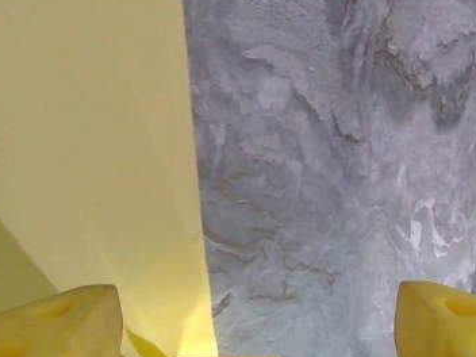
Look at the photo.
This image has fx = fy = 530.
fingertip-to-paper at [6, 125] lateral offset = 0.061 metres left
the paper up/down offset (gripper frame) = 0.013 metres up
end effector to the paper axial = 0.046 metres
